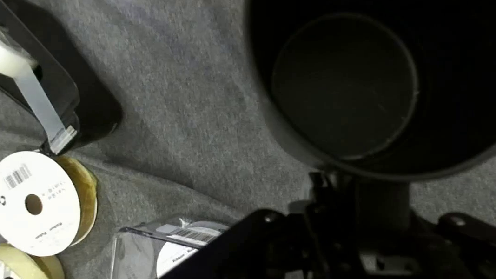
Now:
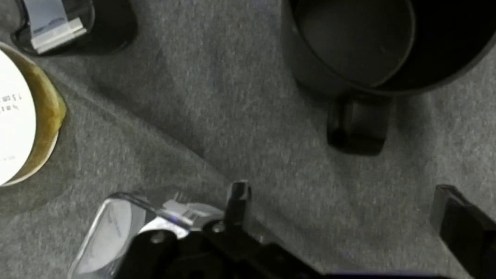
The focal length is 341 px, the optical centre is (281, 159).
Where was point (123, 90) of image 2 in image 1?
[127, 156]
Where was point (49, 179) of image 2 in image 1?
[100, 232]
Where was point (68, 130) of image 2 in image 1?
[102, 194]
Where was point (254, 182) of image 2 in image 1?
[234, 194]
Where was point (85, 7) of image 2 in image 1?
[72, 117]
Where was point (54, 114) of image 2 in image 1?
[90, 186]
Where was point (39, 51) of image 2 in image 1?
[56, 153]
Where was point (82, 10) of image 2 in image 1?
[71, 119]
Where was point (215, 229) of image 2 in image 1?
on the gripper
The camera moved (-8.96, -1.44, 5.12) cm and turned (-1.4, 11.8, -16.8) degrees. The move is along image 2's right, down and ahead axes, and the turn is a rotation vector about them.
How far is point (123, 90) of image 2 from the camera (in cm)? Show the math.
Same point in image 1: (127, 156)
Lens distortion: small
Without the rotation = (127, 156) rotated by (1.4, -11.8, 16.8) degrees = (43, 86)
Disparity in x = 43 − 123 = -80 px
Pixels from centre = 43 − 281 = -238 px
Depth = (focal length × move right − pixels from centre × move ahead) ÷ disparity = (341 × (-8.96) − (-238) × 5.12) ÷ (-80) = (-3055.36 − (-1218.56)) ÷ (-80) = -1836.8 ÷ (-80) = 23.0 cm
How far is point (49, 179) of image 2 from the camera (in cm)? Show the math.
Same point in image 1: (100, 232)
Lens distortion: small
Without the rotation = (100, 232) rotated by (1.4, -11.8, 16.8) degrees = (-16, 159)
Disparity in x = -16 − 49 = -65 px
Pixels from centre = -16 − 281 = -297 px
Depth = (focal length × move right − pixels from centre × move ahead) ÷ disparity = (341 × (-8.96) − (-297) × 5.12) ÷ (-65) = (-3055.36 − (-1520.64)) ÷ (-65) = -1534.72 ÷ (-65) = 23.6 cm
